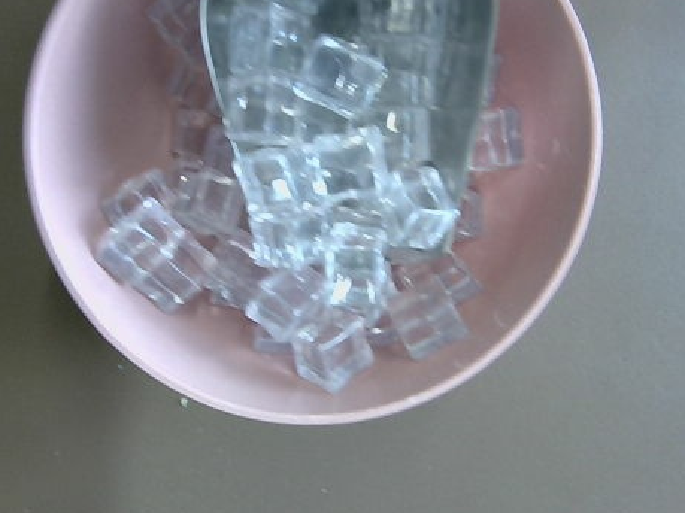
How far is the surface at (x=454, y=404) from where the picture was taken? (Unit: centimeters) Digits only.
36.1
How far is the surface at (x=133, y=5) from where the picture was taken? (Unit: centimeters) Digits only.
25.4
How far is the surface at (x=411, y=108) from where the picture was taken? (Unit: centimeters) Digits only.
25.2
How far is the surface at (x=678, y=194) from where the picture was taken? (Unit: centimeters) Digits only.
36.6
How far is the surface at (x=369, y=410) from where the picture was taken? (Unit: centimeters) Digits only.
25.2
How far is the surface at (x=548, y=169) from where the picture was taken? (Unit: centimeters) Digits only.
27.8
